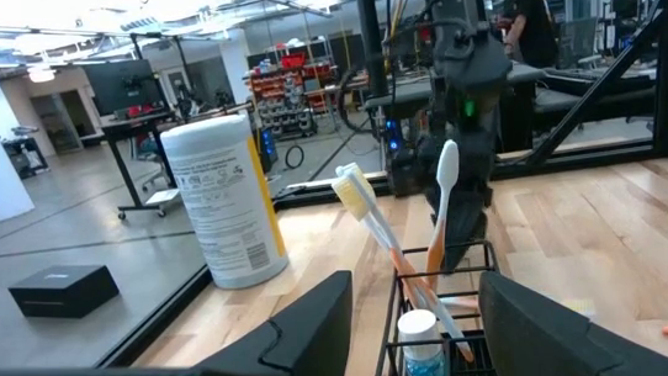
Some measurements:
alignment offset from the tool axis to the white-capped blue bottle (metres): 0.01 to the right, then 0.09 down
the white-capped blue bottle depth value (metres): 0.23
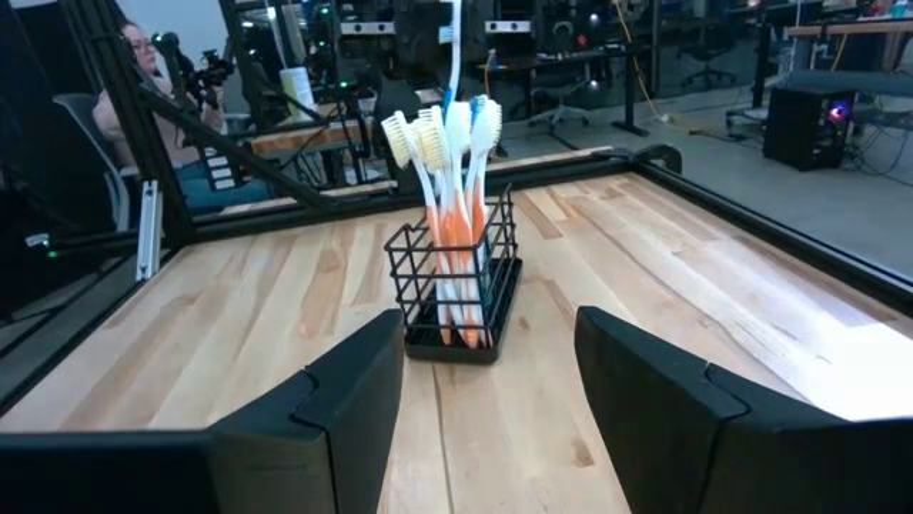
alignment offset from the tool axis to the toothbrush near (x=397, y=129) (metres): 0.05 to the left, then 0.02 up
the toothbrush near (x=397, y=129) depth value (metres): 0.30
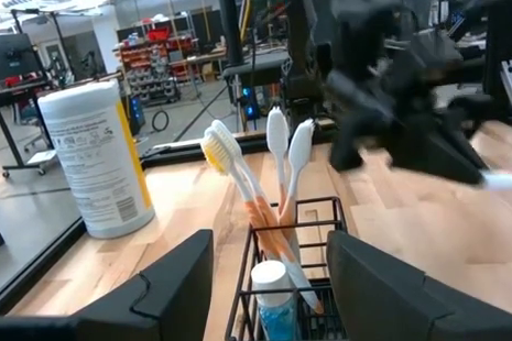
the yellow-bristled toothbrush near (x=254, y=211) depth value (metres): 0.25
